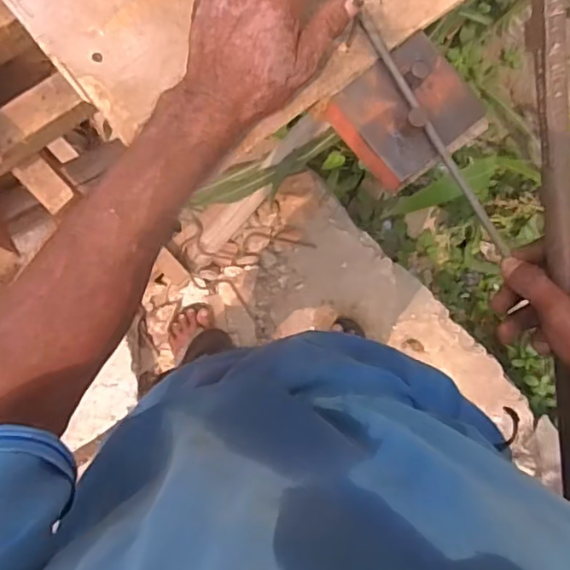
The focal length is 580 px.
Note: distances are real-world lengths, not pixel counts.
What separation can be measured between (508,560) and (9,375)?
25.6 cm

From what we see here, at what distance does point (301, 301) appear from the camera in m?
1.44

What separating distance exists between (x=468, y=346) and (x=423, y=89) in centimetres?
108.9

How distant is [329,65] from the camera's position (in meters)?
0.44

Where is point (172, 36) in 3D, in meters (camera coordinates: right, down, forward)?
(-0.086, -0.195, 0.430)

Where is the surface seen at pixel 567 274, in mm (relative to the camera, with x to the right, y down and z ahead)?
(200, -11, 401)

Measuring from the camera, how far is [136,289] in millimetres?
375

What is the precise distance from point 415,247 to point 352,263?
486 millimetres

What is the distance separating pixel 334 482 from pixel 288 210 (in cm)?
115.2

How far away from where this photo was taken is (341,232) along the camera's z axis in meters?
1.45

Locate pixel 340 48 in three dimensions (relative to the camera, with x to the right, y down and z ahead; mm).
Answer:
(45, -192, 440)

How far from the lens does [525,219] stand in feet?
5.18

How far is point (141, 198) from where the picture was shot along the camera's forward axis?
361 mm

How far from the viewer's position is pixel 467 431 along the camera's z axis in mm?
433

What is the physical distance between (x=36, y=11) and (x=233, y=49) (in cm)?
16.7

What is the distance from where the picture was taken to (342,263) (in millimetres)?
1449

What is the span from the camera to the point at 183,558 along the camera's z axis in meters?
0.21

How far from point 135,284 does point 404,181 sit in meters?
0.22
